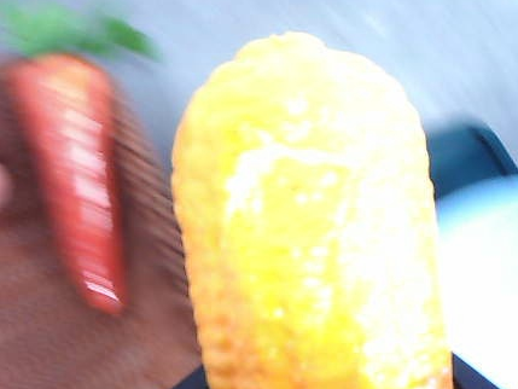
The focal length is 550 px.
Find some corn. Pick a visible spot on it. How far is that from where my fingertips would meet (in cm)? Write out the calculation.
Where the fingertips would meet: at (340, 359), depth ≈ 12.3 cm
Corn: at (316, 288), depth ≈ 7.8 cm
Forward = object depth - fingertip depth = 7.8 - 12.3 = -4.5 cm
Right of the fingertips ≈ -0.4 cm
Down from the fingertips ≈ -2.1 cm
Distance = sqrt(forward^2 + right^2 + down^2) = sqrt((-4.5)^2 + (-0.4)^2 + (-2.1)^2) = 5.0 cm
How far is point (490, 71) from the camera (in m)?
0.53
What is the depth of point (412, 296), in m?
0.09
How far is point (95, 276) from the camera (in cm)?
31.1
